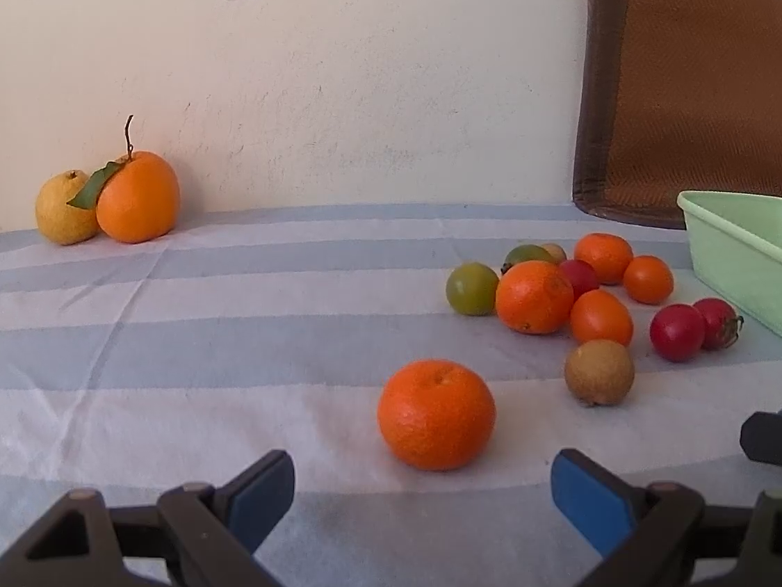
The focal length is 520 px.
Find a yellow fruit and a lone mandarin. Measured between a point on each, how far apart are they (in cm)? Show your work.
Yellow fruit: pixel (64, 207), depth ≈ 36.2 cm
Lone mandarin: pixel (436, 414), depth ≈ 17.1 cm
Difference in the image plane ≈ 35.1 cm
Depth difference = 36.2 - 17.1 = 19.1 cm
Straight-line distance = √(difference in the image plane² + depth difference²) = √(35.1² + 19.1²) = 40.0 cm
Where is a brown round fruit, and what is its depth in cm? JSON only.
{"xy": [599, 371], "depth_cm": 20.3}
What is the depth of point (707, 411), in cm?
21.0
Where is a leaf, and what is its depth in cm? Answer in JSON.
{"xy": [96, 186], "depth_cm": 36.0}
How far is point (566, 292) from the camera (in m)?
0.248
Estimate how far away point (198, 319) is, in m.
0.272
